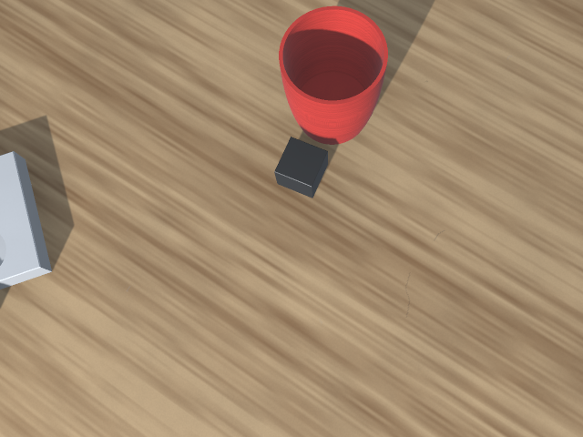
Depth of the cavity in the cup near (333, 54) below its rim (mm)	58
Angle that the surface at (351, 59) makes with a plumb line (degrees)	6
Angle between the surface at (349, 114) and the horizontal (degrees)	89
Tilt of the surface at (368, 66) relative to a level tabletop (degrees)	86
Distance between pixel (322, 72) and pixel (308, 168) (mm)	66
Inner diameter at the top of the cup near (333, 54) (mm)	49
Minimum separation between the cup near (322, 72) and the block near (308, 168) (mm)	7
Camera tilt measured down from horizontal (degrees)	75
